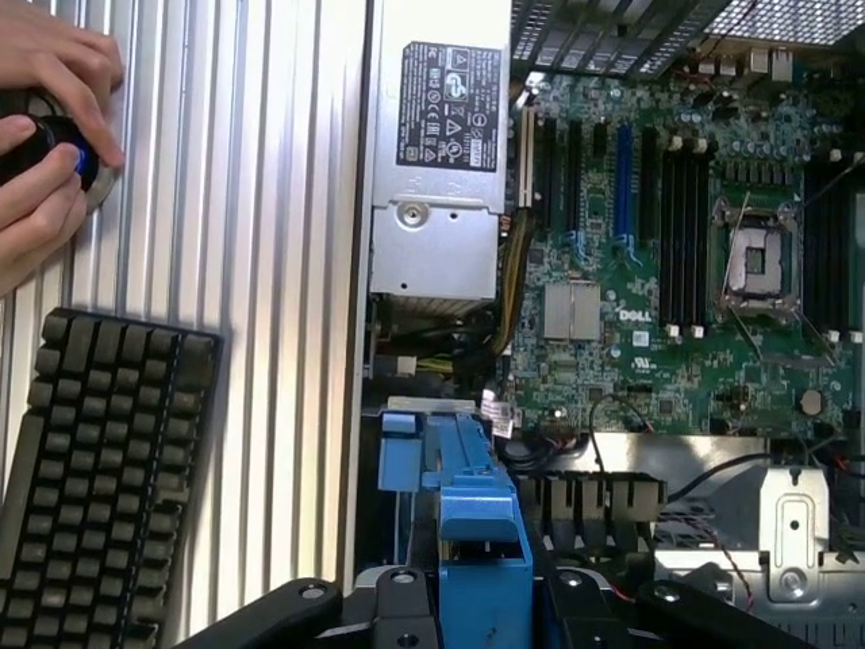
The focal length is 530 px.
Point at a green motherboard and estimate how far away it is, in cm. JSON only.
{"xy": [739, 372], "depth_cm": 42.1}
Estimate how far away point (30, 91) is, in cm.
37.5
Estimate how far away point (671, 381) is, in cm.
41.6
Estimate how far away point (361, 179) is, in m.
0.26
